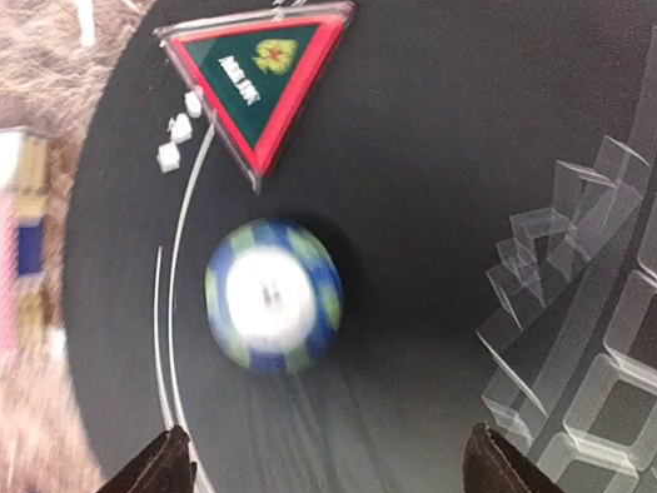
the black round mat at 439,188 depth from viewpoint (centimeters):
13.8
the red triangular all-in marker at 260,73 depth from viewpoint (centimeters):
13.6
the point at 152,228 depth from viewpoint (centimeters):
14.5
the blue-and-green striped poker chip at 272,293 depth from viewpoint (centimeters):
12.8
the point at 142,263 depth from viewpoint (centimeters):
14.5
